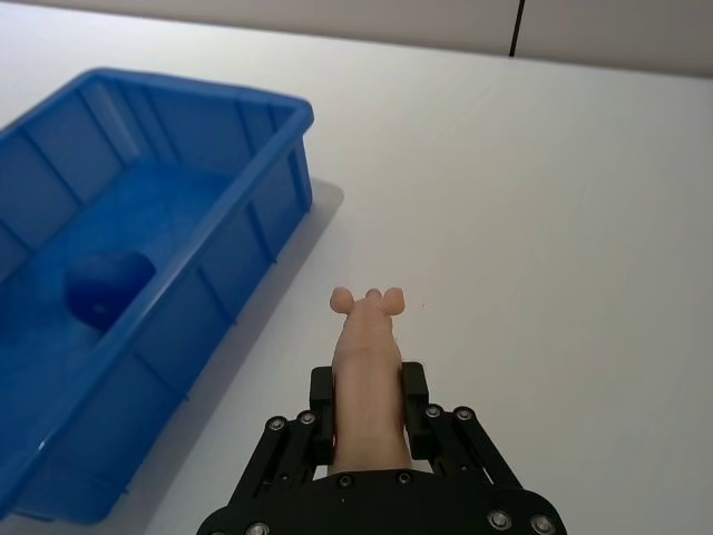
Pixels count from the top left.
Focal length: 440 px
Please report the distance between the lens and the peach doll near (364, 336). 16.8cm
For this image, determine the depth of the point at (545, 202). 29.2cm
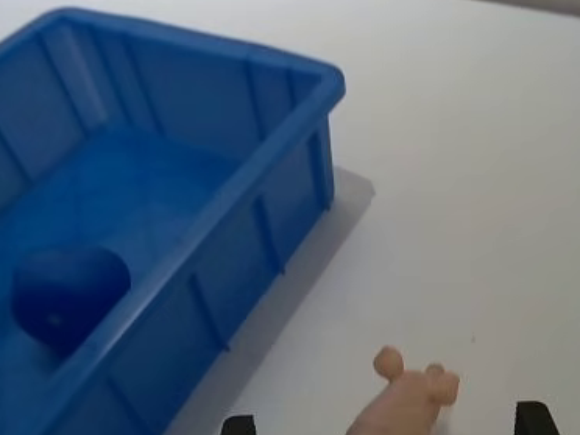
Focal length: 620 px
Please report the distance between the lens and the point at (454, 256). 29.2cm
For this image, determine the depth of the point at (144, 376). 22.0cm
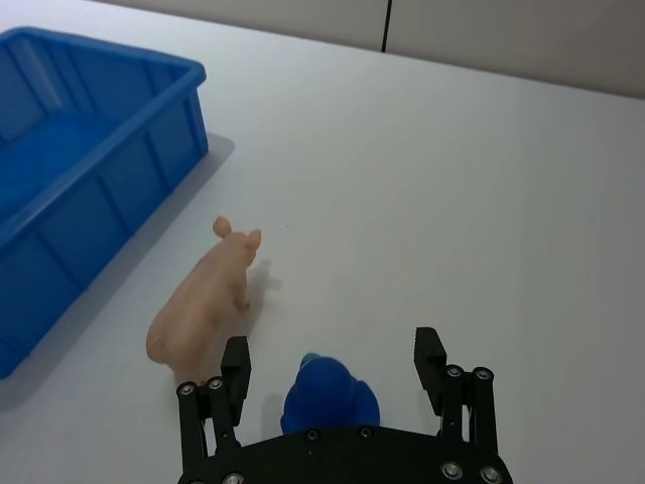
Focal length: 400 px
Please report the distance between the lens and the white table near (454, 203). 30.8cm
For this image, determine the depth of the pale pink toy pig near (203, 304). 19.1cm
